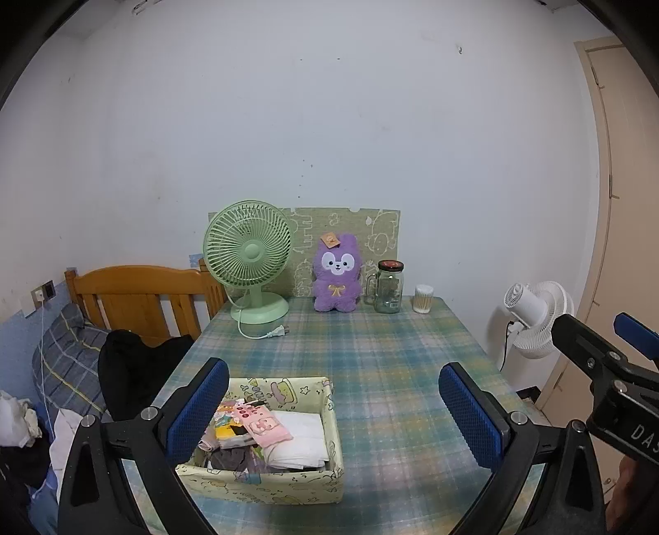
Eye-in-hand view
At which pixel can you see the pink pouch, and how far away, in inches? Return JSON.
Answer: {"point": [262, 426], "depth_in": 10.0}
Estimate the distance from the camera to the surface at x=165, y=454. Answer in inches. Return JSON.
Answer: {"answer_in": 2.1}
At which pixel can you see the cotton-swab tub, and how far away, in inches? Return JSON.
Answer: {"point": [423, 298], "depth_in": 27.6}
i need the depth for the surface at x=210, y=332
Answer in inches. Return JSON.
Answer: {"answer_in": 23.9}
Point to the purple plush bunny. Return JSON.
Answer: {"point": [336, 273]}
